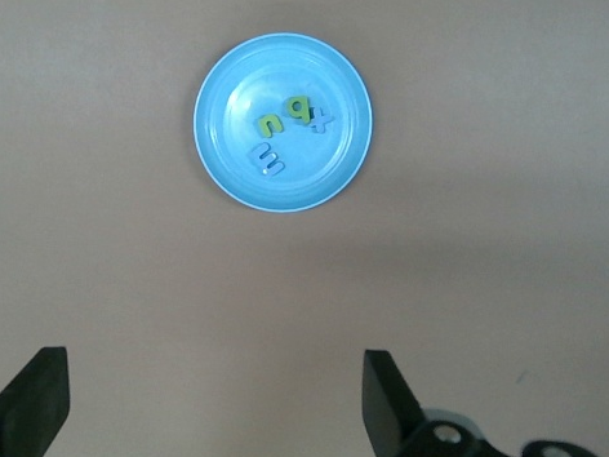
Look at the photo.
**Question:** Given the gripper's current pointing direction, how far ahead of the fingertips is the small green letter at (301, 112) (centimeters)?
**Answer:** 42.2 cm

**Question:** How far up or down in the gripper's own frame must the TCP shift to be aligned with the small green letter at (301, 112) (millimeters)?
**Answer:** 113 mm up

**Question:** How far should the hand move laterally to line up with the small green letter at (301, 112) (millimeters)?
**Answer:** 72 mm right

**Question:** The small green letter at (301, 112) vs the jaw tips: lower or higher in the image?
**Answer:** higher

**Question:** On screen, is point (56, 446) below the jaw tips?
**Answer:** yes

